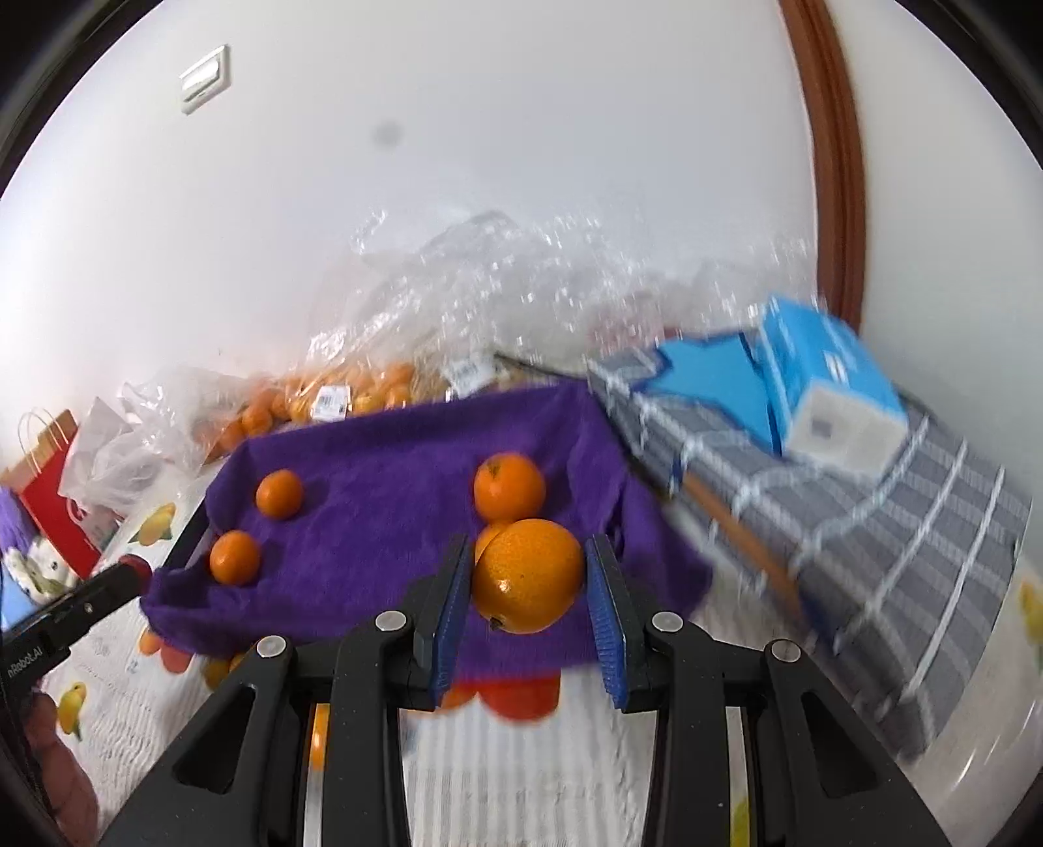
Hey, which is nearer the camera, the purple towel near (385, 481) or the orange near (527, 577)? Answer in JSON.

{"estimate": "orange"}

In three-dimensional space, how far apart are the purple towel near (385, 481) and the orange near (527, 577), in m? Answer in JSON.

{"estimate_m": 0.224}

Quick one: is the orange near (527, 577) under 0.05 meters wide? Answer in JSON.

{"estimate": true}

